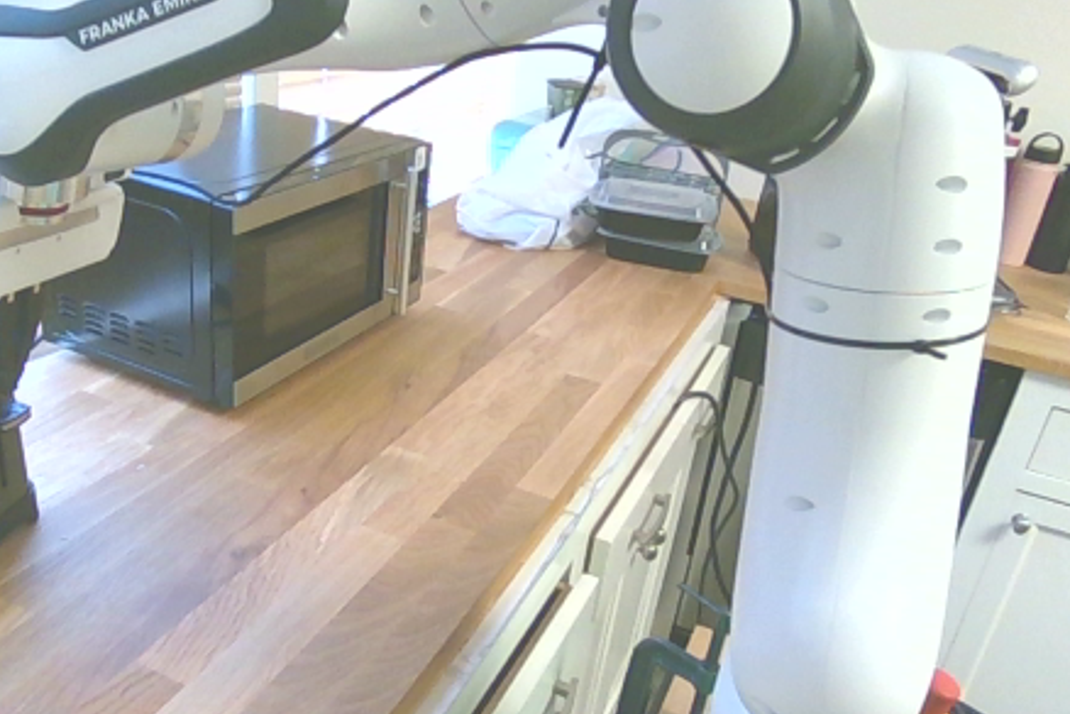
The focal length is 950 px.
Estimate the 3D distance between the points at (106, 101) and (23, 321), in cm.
29.8
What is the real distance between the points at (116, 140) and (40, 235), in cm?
18.8
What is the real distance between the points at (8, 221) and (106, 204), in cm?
10.8
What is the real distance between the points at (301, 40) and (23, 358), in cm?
41.8
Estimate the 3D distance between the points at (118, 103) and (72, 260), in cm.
28.3
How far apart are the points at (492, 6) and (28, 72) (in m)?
0.252
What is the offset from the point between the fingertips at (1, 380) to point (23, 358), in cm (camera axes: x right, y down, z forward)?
2.0, -1.8, -0.4
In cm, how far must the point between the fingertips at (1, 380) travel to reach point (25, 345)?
3.7
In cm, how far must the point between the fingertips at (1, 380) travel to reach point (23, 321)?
5.8
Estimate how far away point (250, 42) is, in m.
0.486
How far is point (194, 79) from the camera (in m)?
0.501
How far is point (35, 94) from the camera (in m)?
0.516
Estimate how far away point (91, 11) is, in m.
0.501
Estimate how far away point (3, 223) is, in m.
0.668
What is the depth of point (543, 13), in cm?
49.3
